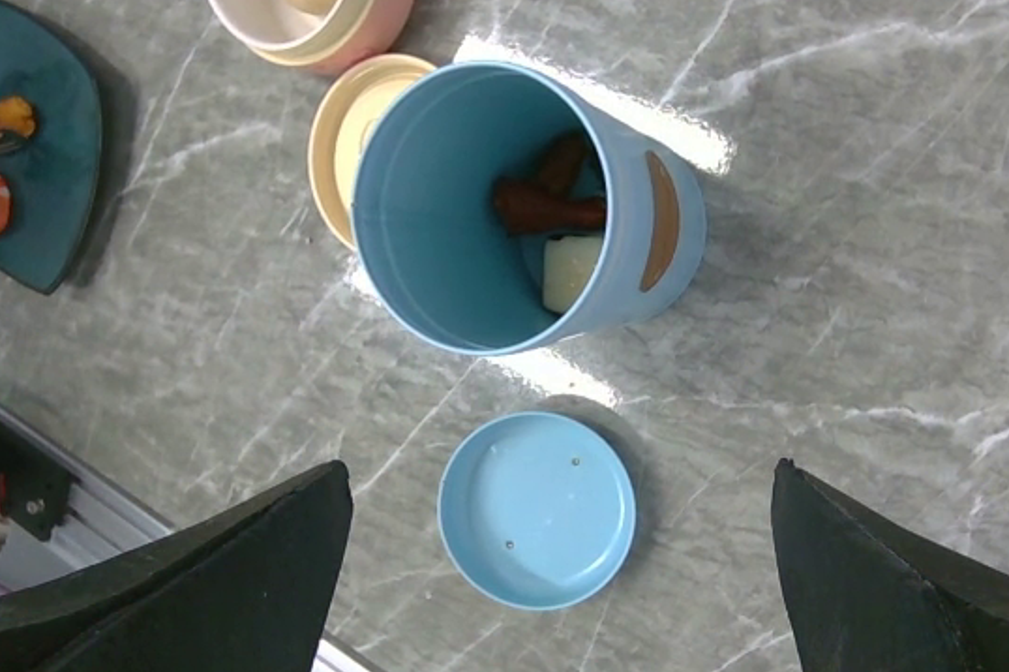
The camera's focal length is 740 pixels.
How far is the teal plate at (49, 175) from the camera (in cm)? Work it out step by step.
Real size ≈ 18.7 cm
Opposite edges: (35, 21), (35, 290)
Apparent size = 290 − 21 = 269 px
Depth = focal length × real size ÷ apparent size = 740 × 18.7 ÷ 269 = 51.4 cm
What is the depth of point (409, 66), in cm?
41.5
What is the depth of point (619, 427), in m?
0.424
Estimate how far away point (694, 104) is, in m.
0.380
